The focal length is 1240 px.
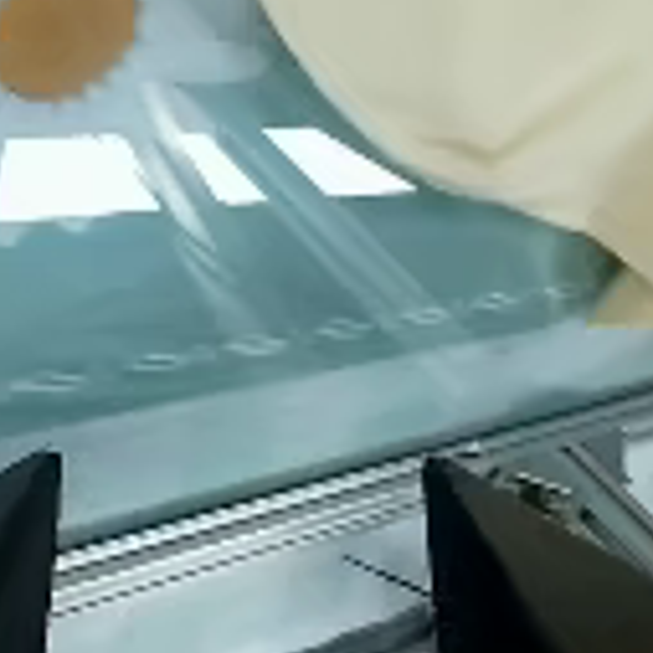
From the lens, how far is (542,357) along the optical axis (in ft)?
1.621

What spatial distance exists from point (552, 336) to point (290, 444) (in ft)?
0.401

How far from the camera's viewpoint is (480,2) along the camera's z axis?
1.142 ft

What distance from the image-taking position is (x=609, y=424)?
53.7cm

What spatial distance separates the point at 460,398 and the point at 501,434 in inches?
1.44

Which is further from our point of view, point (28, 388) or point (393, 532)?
point (393, 532)

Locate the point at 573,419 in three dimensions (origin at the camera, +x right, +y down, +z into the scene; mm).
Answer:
(103, 39, 525)

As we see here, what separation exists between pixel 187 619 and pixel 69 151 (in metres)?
0.226

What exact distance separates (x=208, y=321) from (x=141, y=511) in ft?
0.257

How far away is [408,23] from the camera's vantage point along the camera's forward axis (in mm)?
338

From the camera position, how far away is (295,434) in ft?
1.413

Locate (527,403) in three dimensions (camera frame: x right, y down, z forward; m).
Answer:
(0.081, 0.031, 0.508)

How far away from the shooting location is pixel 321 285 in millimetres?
389

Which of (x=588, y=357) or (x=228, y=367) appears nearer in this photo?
(x=228, y=367)

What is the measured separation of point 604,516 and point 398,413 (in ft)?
0.319

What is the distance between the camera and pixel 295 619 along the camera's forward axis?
516mm

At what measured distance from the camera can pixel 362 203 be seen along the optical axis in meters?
0.377

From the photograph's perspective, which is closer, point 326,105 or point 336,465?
point 326,105

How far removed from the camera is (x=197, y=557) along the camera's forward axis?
433 millimetres

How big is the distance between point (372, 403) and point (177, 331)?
105 mm

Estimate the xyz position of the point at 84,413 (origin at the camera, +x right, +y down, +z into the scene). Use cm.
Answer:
(-7.1, 2.6, 36.3)
